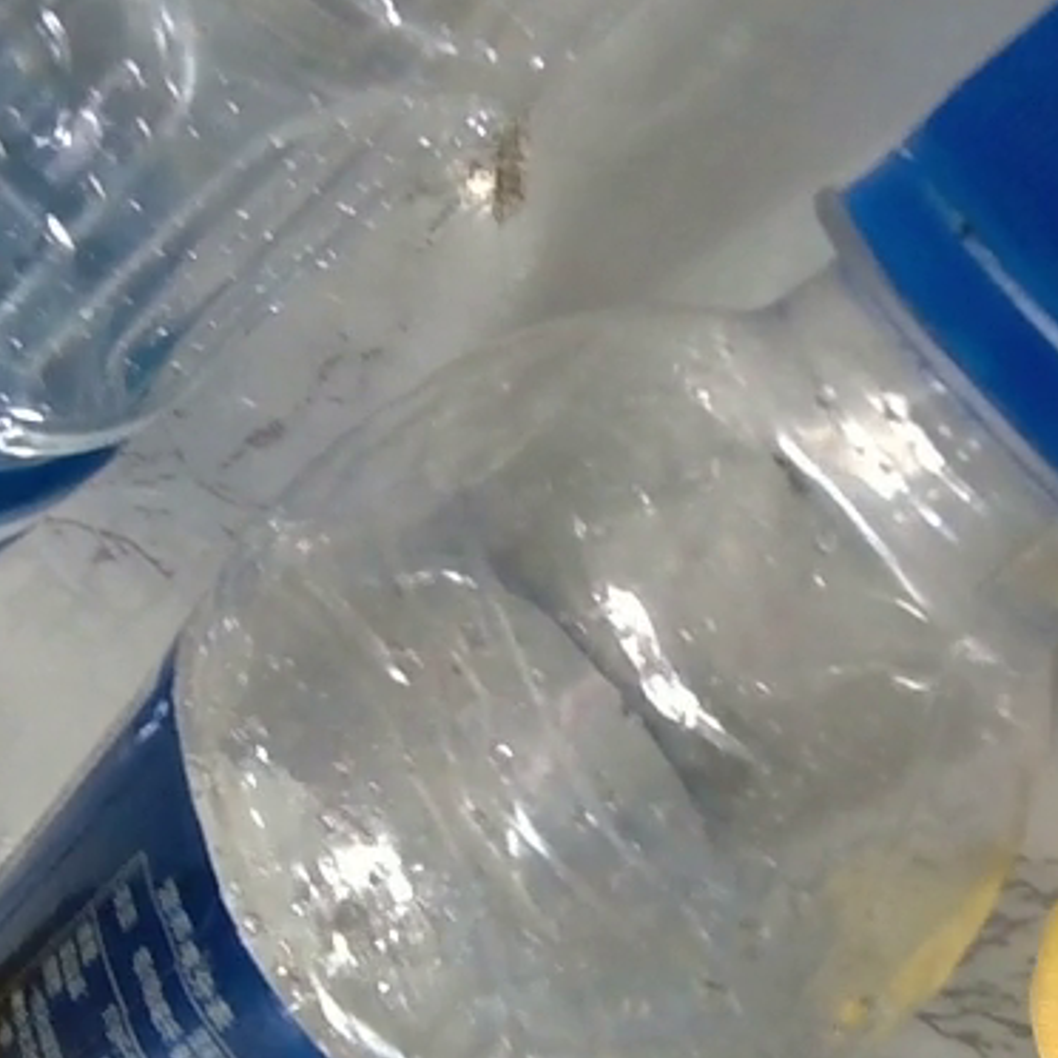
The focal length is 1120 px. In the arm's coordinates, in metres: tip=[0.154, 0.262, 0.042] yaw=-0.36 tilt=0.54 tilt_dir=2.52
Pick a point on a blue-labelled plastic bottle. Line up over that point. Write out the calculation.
Blue-labelled plastic bottle: pixel (476, 866)
Going straight down, the gripper lands at: (498, 953)
Gap right in the picture ~ 0.004 m
Gap up in the picture ~ 0.017 m
Picture right, in the arm's axes = (cos(yaw), sin(yaw)) = (cos(-0.36), sin(-0.36)) = (0.936, -0.352)
Picture up, in the arm's axes = (-sin(yaw), cos(yaw)) = (0.352, 0.936)
Move = gap right * picture right + gap up * picture up = 0.004 * (0.936, -0.352) + 0.017 * (0.352, 0.936) = (0.010, 0.015) m
Target = tip + move = (0.154, 0.262) + (0.010, 0.015) = (0.164, 0.277) m
Length of the move = sqrt(0.010**2 + 0.015**2) = 0.018 m
Lined up before the move (within 0.02 m)? 0.018 < 0.02, so yes
